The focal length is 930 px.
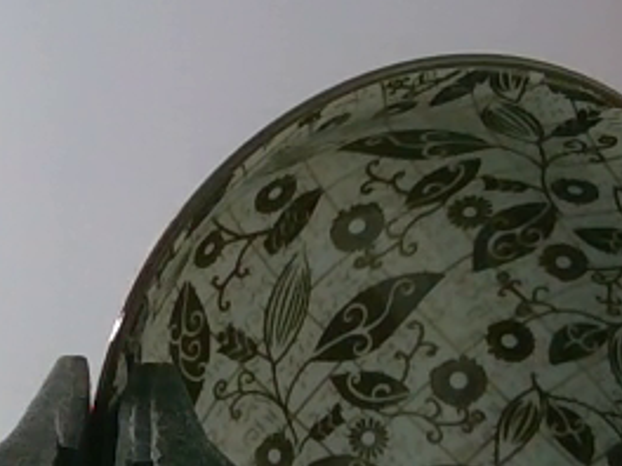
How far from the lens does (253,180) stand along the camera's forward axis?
6.16 inches

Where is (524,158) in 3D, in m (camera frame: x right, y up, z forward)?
(0.038, 0.013, 0.180)

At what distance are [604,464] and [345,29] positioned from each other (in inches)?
16.21

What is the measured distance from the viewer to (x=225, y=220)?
15.7cm

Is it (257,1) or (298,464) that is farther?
(257,1)

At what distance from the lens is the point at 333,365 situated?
0.18m

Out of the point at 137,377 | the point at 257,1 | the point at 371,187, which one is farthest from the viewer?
the point at 257,1

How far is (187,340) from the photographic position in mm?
155

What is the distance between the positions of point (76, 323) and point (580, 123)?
0.45 metres

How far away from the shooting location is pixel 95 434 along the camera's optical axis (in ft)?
0.36

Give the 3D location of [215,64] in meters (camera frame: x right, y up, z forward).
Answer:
(-0.060, 0.103, 0.573)

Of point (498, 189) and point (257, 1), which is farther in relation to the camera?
point (257, 1)

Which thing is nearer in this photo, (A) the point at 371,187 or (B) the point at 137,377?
(B) the point at 137,377

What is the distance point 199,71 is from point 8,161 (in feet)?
0.46

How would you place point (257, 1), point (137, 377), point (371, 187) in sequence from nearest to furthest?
point (137, 377)
point (371, 187)
point (257, 1)

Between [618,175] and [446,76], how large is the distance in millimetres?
43

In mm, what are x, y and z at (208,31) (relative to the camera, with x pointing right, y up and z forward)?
(-64, 124, 575)

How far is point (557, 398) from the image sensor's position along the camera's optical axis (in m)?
0.19

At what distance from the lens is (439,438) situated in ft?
0.61

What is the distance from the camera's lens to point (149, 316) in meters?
0.14

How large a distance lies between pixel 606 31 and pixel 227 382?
0.43m

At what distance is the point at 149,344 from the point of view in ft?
0.48

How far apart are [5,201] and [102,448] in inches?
20.34
